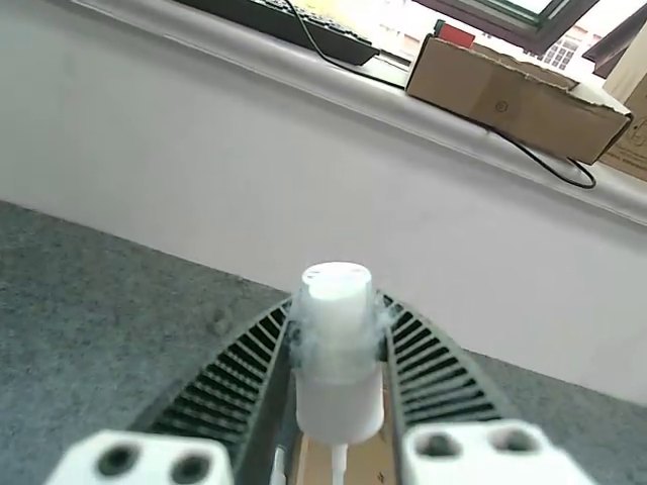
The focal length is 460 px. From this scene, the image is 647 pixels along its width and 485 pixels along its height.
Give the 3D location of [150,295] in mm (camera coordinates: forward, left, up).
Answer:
(483, 182, -57)

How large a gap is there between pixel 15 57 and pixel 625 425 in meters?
0.808

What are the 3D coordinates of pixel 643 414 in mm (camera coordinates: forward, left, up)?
(616, -435, -235)

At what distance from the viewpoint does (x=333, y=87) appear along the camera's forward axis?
0.433m

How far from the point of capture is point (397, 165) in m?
0.469

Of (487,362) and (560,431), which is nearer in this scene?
(560,431)

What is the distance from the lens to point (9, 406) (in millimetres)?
340

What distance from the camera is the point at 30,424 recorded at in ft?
1.099

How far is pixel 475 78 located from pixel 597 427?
45.0cm

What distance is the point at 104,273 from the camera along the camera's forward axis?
19.18 inches

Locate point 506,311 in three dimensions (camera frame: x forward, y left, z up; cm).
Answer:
(55.0, -22.2, -8.5)

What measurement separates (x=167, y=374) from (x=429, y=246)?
0.300 meters

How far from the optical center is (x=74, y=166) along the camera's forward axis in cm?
48.2

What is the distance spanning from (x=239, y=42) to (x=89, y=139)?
0.606 feet

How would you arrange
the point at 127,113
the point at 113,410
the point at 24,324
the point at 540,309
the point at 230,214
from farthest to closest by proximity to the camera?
the point at 540,309
the point at 230,214
the point at 127,113
the point at 24,324
the point at 113,410

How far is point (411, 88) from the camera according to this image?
446 mm

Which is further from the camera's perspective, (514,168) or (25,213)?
(25,213)

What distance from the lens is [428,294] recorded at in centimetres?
54.2

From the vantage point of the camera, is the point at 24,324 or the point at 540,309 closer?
the point at 24,324

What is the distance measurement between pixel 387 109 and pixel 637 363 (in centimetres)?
46.5

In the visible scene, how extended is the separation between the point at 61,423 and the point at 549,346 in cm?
53.2

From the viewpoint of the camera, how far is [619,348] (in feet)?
1.878

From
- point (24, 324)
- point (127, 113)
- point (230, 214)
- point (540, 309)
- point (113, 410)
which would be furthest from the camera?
point (540, 309)
